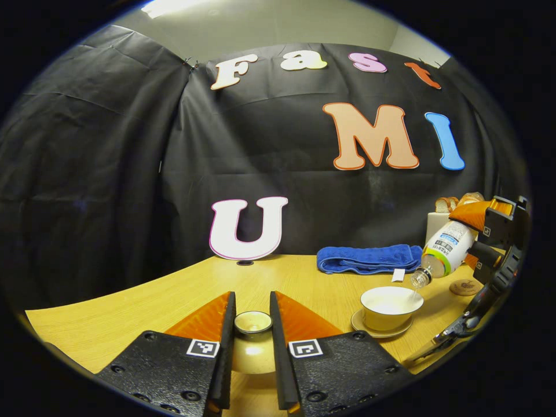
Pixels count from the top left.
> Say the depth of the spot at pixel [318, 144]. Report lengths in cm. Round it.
approx. 70cm
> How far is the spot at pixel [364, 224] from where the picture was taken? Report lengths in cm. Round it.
approx. 67cm
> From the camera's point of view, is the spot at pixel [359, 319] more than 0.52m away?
no
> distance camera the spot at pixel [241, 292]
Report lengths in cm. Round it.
approx. 35cm
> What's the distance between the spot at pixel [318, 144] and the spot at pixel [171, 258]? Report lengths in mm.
approx. 860mm
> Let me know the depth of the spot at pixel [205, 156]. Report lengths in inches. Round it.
approx. 30in
